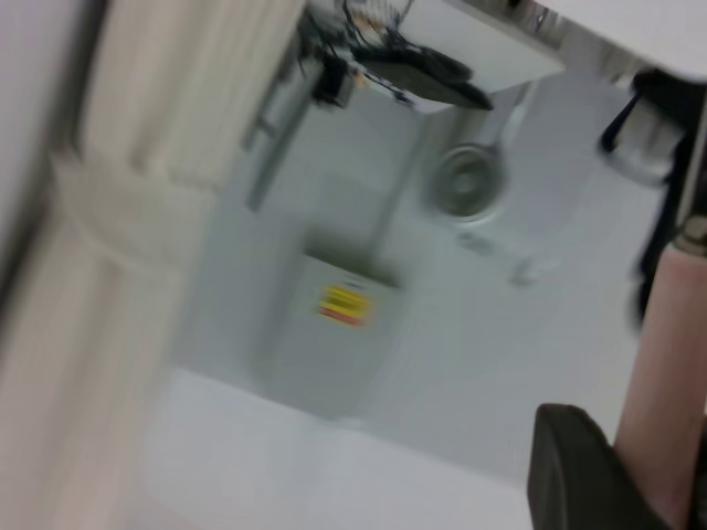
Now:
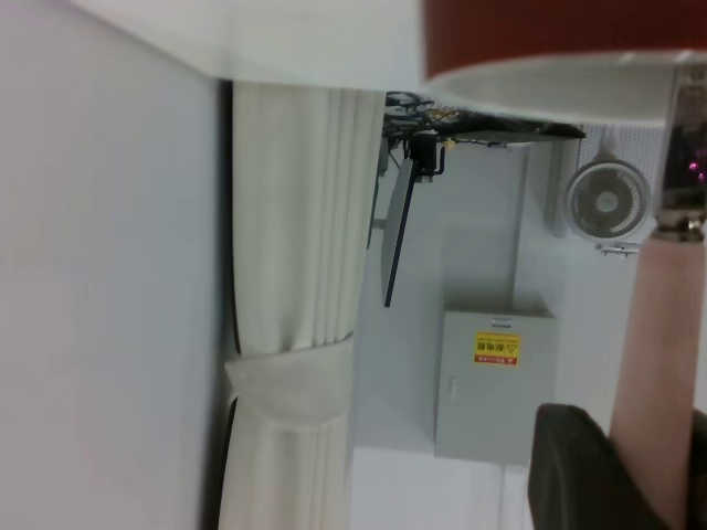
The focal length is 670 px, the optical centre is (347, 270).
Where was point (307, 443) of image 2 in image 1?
[132, 285]
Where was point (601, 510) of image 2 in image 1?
on the gripper
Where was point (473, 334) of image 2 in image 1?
[325, 285]
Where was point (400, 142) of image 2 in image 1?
[314, 59]
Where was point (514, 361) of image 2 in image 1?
[357, 322]
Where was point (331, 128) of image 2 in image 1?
out of view
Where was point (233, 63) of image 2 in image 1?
out of view
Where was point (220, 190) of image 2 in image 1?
out of view
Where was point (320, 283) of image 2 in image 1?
[201, 112]
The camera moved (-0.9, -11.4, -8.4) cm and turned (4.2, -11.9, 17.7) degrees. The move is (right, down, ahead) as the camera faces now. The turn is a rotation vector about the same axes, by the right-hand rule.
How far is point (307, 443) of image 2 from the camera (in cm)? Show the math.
In image 1: (132, 285)
Lens distortion: small
Corrected for the turn = (132, 285) rotated by (-4.2, 11.9, -17.7) degrees = (296, 374)
Disparity in y = 374 − 443 = -69 px
Pixels from centre = 374 − 270 = 104 px
Depth = (focal length × move down − pixels from centre × move ahead) ÷ disparity = (670 × (-11.4) − 104 × (-8.4)) ÷ (-69) = (-7638 − (-873.6)) ÷ (-69) = -6764.4 ÷ (-69) = 98.0 cm
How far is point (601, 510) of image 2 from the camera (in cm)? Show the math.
In image 1: it moves with the camera, so can't triangulate
Depth ≈ 8.9 cm
